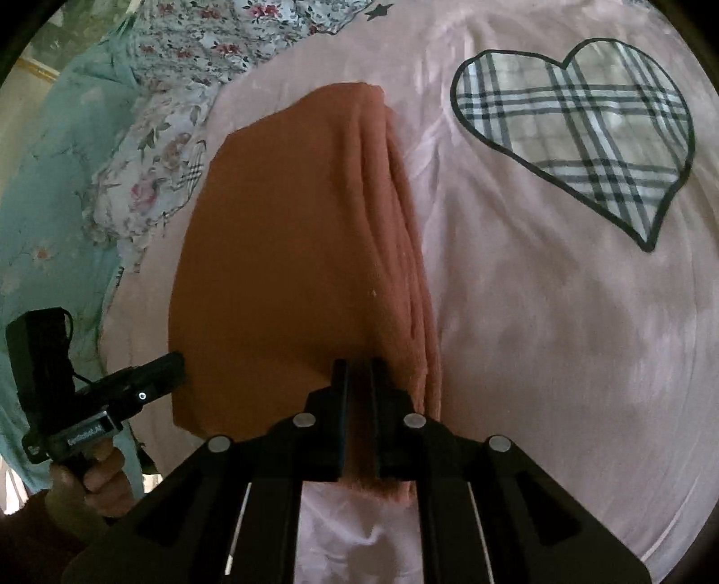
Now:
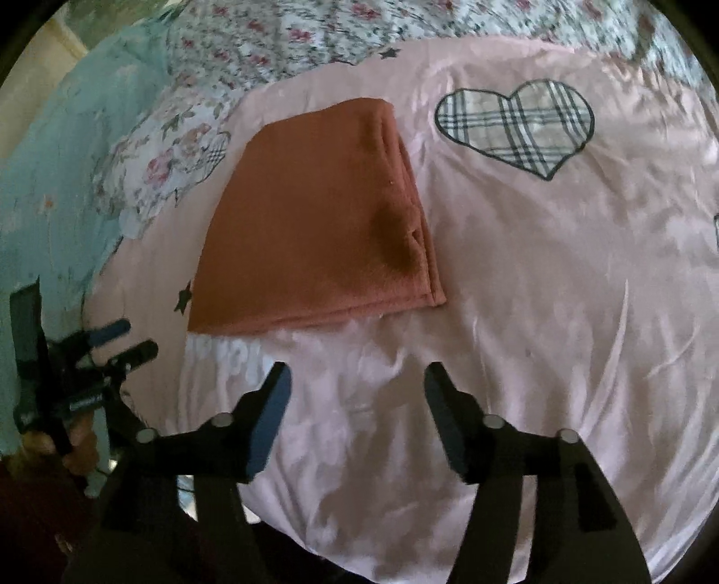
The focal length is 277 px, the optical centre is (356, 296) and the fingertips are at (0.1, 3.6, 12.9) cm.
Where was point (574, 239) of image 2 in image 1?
[666, 406]
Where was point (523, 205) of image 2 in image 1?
[605, 320]
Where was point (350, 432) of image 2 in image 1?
[328, 569]
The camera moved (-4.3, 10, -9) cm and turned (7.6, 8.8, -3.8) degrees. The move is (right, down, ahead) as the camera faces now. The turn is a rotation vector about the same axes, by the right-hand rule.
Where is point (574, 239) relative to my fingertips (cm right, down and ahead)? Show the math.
Match in image 1: (666, 406)
Lens distortion: too large to triangulate
Depth by eye ~ 15.1 cm
Right of the camera ~ 15.7 cm
Down from the camera ~ -4.1 cm
From the fingertips = (right, down, depth) - fingertips = (15.7, -4.1, 15.1) - (0.1, 3.6, 12.9) = (15.6, -7.7, 2.2) cm
Would the fingertips close on that exact spot? no
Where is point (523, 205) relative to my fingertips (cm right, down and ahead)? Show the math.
Match in image 1: (605, 320)
Lens distortion: too large to triangulate
Depth by eye ~ 18.3 cm
Right of the camera ~ 13.3 cm
Down from the camera ~ -7.2 cm
From the fingertips = (right, down, depth) - fingertips = (13.3, -7.2, 18.3) - (0.1, 3.6, 12.9) = (13.2, -10.8, 5.4) cm
Would the fingertips close on that exact spot? no
